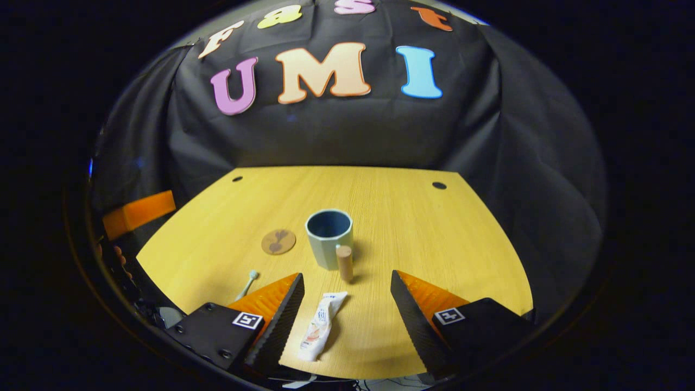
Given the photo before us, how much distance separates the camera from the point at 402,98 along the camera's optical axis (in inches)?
19.91

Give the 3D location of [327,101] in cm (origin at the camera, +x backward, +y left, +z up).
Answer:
(-54.9, 7.8, 41.7)

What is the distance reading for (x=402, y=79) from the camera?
0.439 m

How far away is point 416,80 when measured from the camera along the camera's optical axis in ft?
1.430

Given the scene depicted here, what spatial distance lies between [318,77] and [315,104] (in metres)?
0.125

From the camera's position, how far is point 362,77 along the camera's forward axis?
0.461 meters

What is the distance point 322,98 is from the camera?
54.0cm

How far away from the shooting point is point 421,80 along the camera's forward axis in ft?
1.412

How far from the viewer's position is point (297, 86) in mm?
500

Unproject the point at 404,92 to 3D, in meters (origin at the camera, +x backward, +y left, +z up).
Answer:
(-0.486, -0.201, 0.438)

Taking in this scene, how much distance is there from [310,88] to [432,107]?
464 mm

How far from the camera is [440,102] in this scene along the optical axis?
0.487 m

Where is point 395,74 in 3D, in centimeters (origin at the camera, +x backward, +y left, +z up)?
(-42.7, -15.9, 48.2)

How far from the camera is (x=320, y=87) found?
0.502 m
